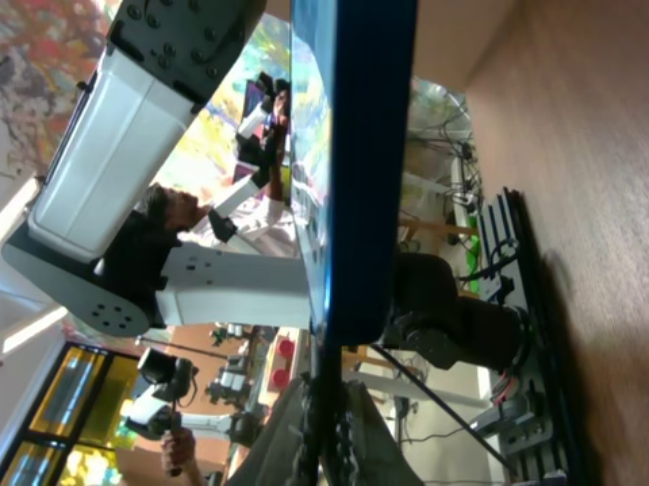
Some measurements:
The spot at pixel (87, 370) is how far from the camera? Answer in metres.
3.955 metres
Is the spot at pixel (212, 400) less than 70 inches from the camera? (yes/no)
no
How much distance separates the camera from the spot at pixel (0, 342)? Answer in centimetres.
328.2 centimetres
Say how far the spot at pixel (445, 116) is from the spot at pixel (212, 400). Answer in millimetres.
2130 millimetres
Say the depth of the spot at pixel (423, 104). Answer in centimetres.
255.5 centimetres
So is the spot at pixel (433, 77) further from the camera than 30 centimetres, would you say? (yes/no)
yes
